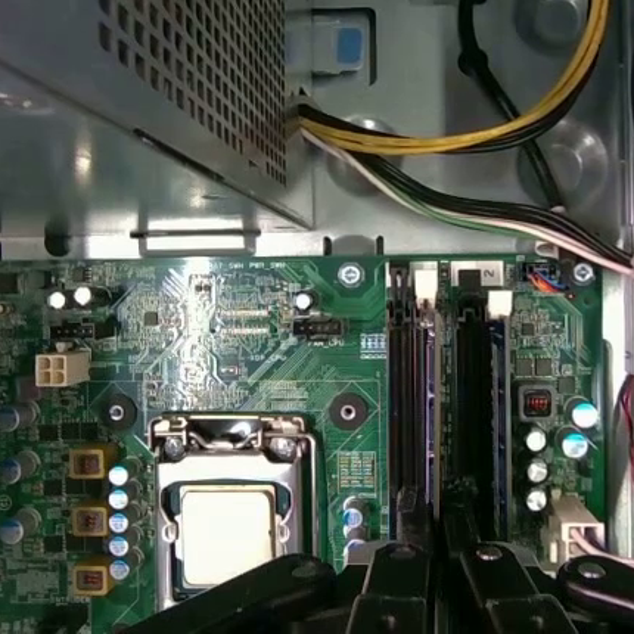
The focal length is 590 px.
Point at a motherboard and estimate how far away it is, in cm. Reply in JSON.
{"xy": [154, 428], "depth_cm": 18.4}
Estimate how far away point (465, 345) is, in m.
0.174
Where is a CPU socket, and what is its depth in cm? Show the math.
Pixel: (236, 475)
Edges: (157, 511), (318, 504)
Span in the image = sqrt((318 - 157)**2 + (511 - 504)**2) = 161 px
True span ~ 5.0 cm
Depth = focal length * true span / span in the image = 590 * 5.0 / 161 = 18.3 cm
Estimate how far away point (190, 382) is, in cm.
18.7
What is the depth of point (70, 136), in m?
0.071
